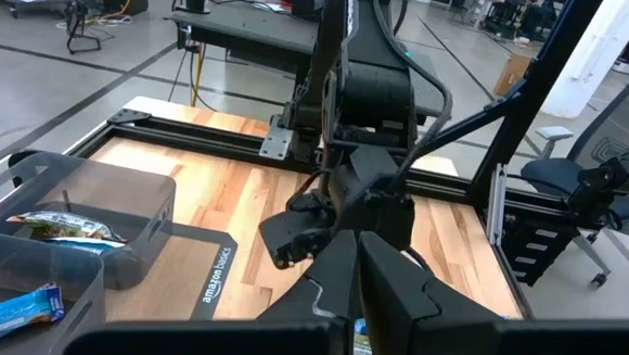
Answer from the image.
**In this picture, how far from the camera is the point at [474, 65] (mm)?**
roughly 4248 millimetres

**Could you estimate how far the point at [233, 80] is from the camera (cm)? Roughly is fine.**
roughly 316 centimetres

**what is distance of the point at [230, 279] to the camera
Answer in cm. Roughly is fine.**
roughly 46 centimetres

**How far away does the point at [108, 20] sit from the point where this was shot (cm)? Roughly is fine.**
roughly 377 centimetres

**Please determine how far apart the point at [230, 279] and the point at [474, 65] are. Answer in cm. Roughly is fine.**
roughly 457 centimetres

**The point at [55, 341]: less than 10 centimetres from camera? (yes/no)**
no

